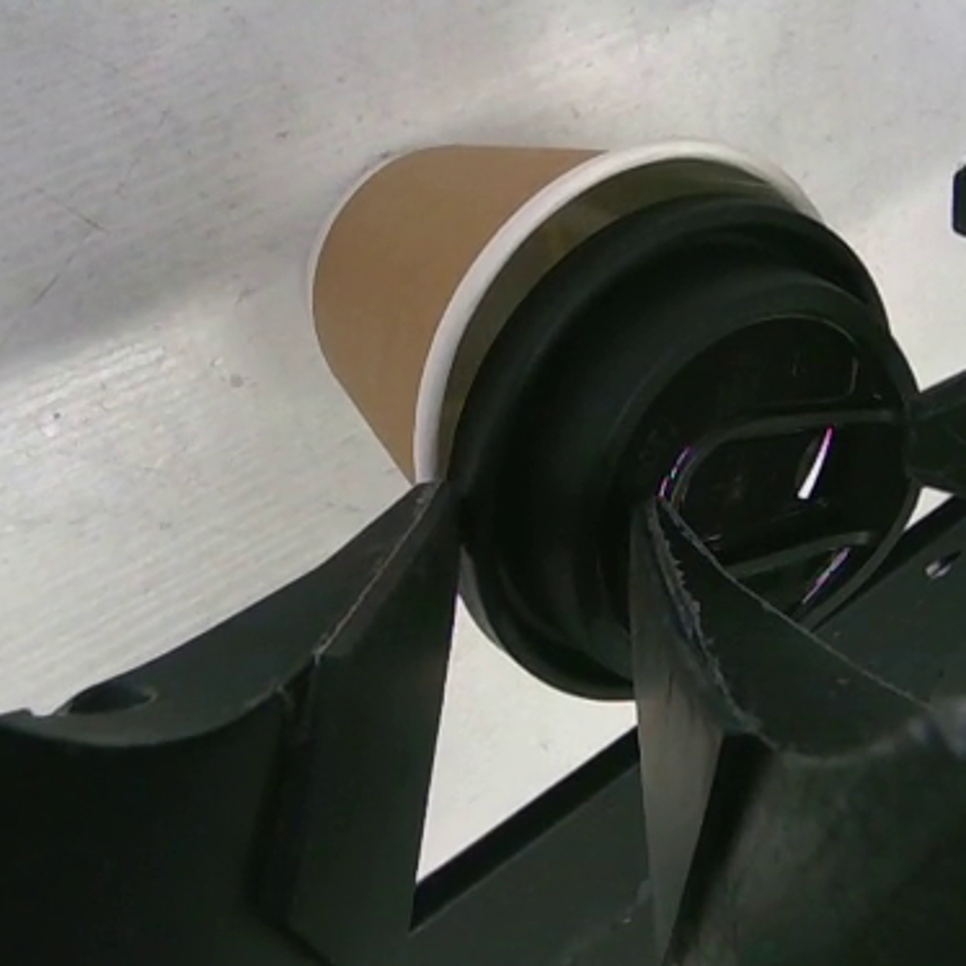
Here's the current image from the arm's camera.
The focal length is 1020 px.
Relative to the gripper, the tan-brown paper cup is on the left.
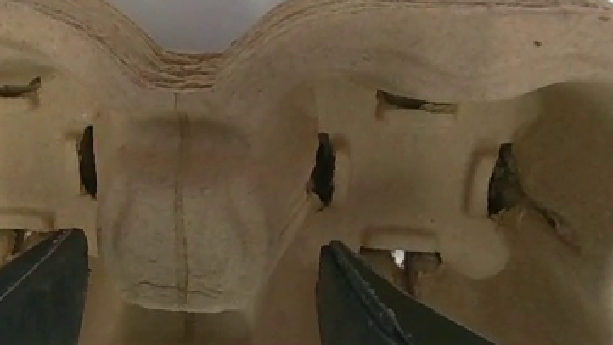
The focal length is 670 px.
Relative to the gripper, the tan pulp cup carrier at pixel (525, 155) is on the right.
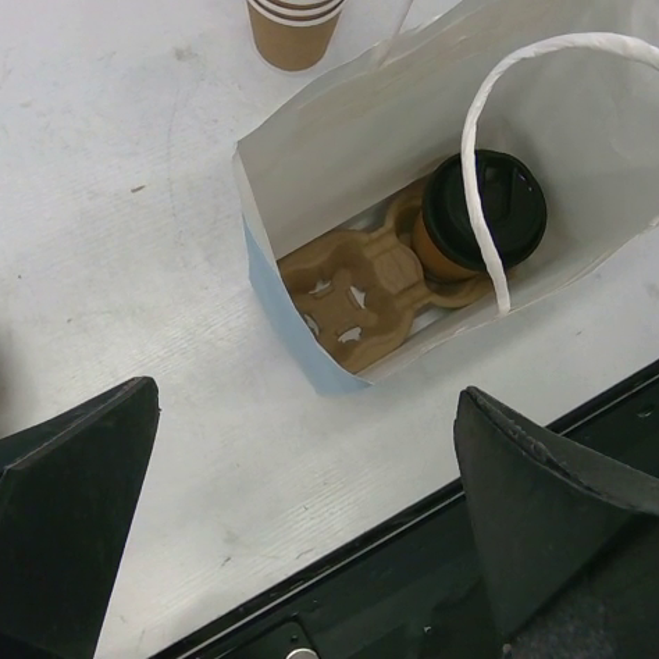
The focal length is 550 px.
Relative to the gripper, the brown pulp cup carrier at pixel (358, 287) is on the right.
